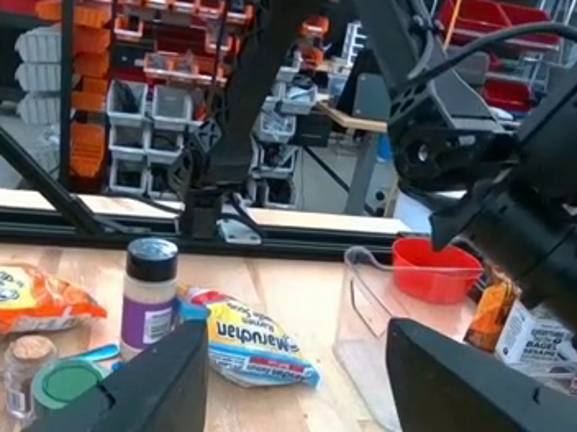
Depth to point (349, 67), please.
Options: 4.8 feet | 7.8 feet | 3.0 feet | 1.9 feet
7.8 feet
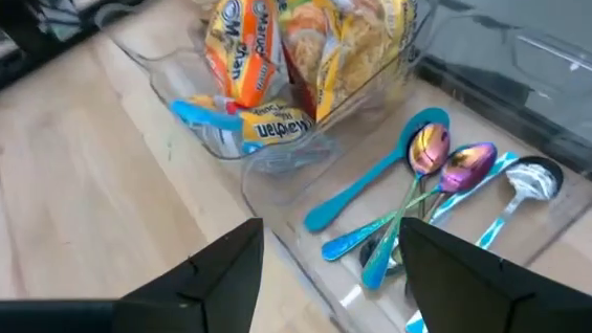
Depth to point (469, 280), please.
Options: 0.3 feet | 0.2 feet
0.2 feet
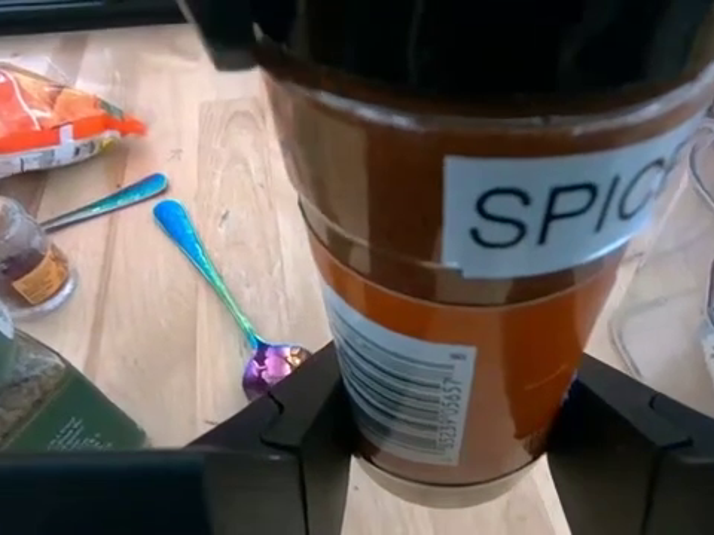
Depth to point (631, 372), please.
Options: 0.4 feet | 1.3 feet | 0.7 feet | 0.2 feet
0.7 feet
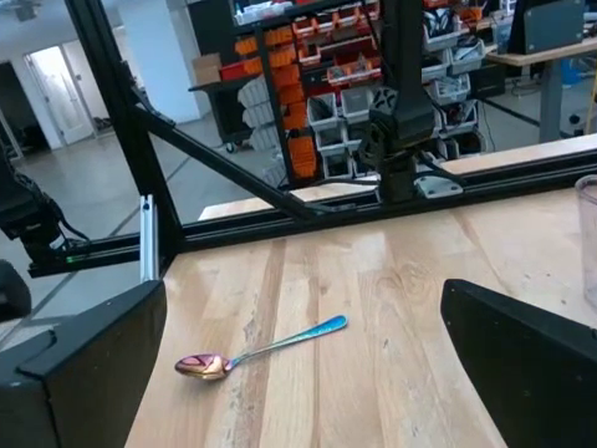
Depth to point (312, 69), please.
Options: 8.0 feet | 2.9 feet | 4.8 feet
8.0 feet
